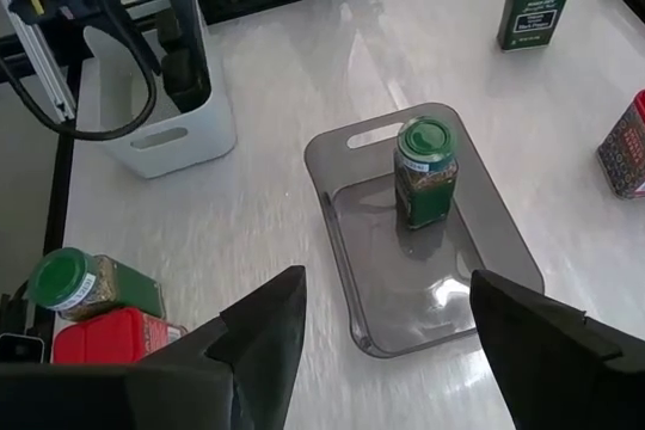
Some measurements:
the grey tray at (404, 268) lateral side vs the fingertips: right
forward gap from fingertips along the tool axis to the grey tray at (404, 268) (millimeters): 230
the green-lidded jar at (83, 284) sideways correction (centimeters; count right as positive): -20.6
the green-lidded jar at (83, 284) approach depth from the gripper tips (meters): 0.149
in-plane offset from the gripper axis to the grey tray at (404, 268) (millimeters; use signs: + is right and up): 39, -117
